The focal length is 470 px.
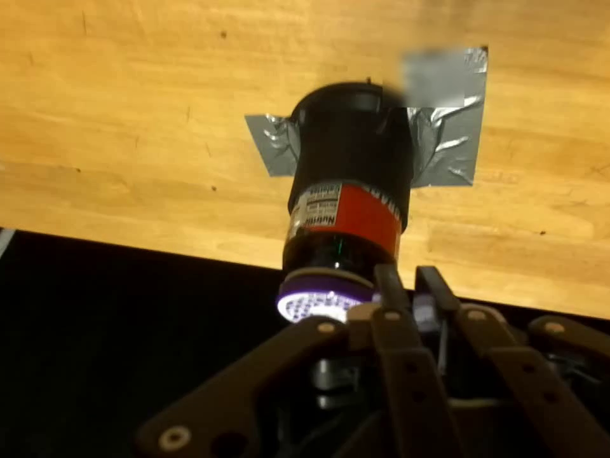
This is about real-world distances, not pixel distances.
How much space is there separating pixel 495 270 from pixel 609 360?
38.1cm

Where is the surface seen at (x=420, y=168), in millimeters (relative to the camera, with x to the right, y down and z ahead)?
(87, -46, 350)

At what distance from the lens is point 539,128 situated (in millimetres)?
301

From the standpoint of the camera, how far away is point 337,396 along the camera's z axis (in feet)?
0.399

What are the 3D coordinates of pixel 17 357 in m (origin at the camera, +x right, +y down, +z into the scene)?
(-0.436, 0.195, 0.726)

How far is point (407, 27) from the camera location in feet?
0.851

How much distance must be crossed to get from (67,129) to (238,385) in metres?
0.375

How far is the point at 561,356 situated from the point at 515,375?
0.027 meters

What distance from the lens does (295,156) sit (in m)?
0.370

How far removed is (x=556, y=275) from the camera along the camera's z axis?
0.450m

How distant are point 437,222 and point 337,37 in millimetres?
202

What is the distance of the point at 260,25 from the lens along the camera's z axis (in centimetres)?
27.8

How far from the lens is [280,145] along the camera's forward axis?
1.185 ft

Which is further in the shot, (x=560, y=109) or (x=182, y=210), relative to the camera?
(x=182, y=210)

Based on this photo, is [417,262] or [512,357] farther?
[417,262]

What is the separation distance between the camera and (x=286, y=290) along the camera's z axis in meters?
0.260

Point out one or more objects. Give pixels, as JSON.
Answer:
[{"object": "thin tan band", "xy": [320, 271]}]

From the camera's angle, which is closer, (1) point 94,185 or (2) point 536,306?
(1) point 94,185
